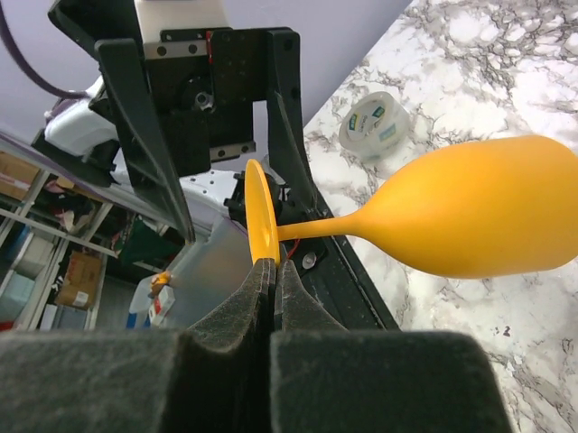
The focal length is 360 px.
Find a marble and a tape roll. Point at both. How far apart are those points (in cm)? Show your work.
Marble: at (479, 69), depth: about 49.5 cm
Tape roll: at (382, 125), depth: about 52.8 cm
Offset across the image: about 14.8 cm
Depth offset = 52.8 - 49.5 = 3.3 cm
Distance = sqrt(offset across the image^2 + depth offset^2) = sqrt(14.8^2 + 3.3^2) = 15.2 cm
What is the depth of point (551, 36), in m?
0.43
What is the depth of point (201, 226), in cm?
91.6
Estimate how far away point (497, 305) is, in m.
0.35
